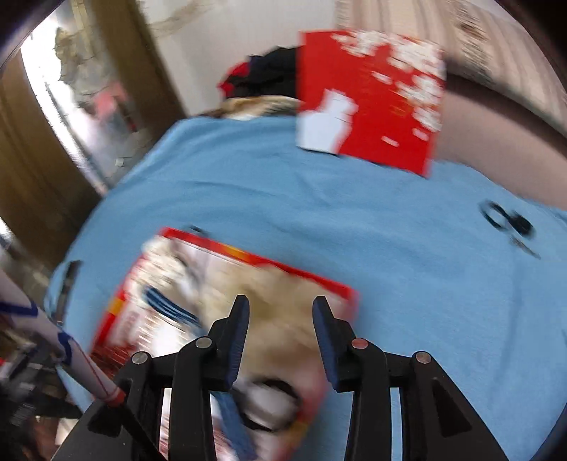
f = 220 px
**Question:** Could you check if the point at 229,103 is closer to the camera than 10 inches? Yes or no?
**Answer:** no

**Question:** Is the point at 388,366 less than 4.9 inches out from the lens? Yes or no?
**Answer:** yes

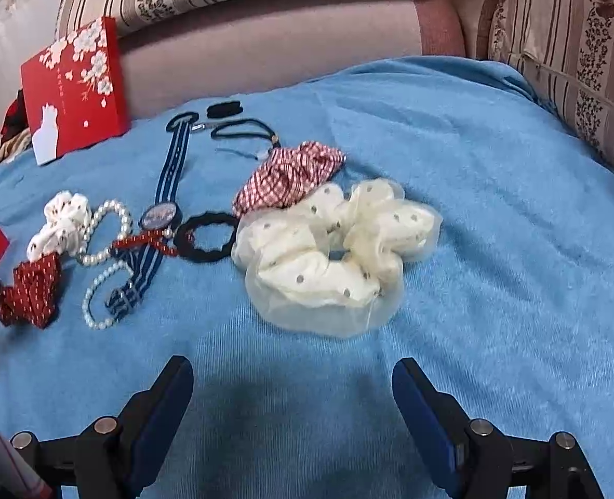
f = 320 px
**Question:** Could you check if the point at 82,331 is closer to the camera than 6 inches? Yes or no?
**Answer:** no

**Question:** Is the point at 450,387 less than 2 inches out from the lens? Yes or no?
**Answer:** no

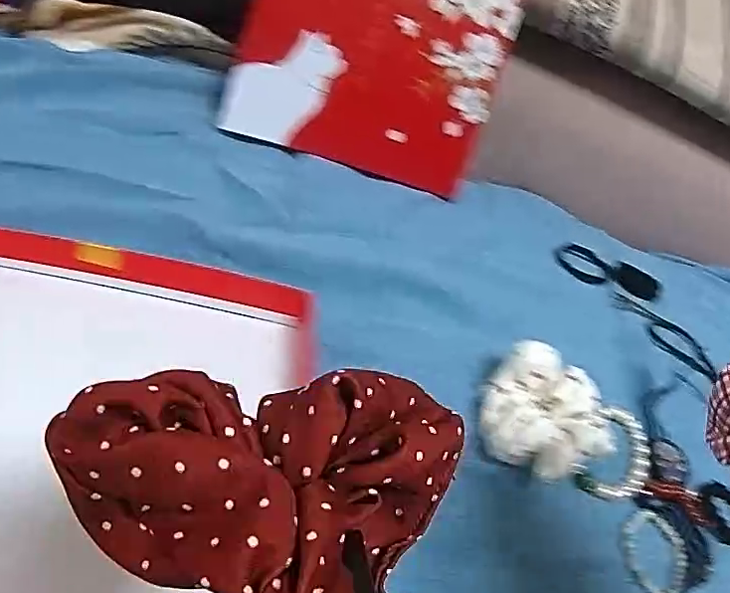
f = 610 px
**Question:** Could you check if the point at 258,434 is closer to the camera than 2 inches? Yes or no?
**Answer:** no

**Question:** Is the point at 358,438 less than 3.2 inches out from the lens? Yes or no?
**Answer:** no

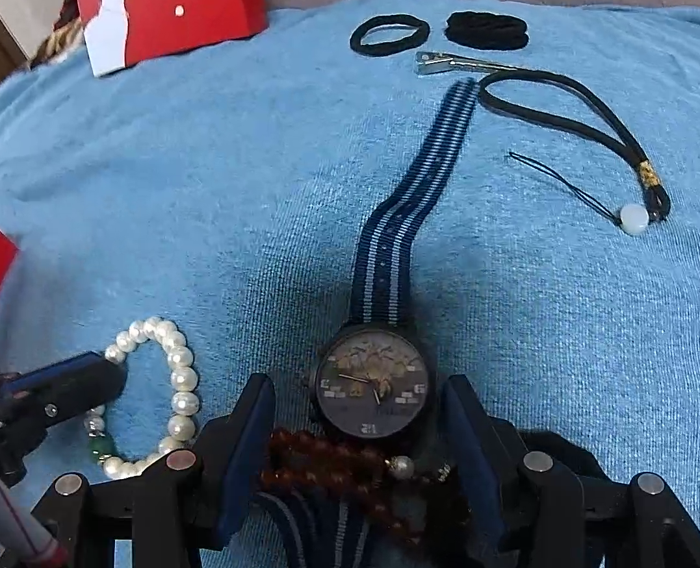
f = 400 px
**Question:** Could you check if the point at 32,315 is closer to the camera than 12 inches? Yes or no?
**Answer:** yes

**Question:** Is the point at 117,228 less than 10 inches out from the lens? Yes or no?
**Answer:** yes

